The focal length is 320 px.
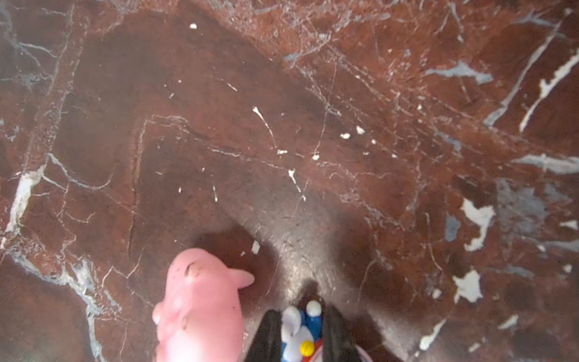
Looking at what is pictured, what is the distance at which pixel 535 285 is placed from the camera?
0.369ft

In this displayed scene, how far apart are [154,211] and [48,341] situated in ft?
0.318

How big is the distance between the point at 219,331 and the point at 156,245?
0.063m

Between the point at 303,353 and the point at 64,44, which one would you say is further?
the point at 64,44

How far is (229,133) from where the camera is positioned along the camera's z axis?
14.2 cm

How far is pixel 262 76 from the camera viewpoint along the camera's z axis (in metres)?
0.135

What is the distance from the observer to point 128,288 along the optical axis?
16.6 centimetres

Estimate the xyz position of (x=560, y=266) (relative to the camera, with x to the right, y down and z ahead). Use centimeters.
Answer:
(9.2, 2.7, 10.9)

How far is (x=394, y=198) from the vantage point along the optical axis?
0.123 metres

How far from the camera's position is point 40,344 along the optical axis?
18.8 cm

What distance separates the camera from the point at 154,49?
0.492 feet

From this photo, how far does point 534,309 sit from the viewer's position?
113mm

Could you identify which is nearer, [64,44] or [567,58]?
[567,58]

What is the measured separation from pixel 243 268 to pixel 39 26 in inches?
6.54

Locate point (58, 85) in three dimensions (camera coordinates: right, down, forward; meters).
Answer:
(-0.123, -0.048, 0.170)

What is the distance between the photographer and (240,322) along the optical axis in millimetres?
124

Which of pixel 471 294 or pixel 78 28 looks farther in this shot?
pixel 78 28

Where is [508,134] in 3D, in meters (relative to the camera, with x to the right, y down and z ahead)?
(0.077, -0.016, 0.110)

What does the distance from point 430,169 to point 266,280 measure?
80mm

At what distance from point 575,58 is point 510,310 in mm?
84

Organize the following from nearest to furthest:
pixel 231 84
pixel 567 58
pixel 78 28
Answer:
pixel 567 58 < pixel 231 84 < pixel 78 28

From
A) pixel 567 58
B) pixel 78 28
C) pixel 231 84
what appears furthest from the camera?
pixel 78 28

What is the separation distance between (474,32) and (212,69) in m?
0.107
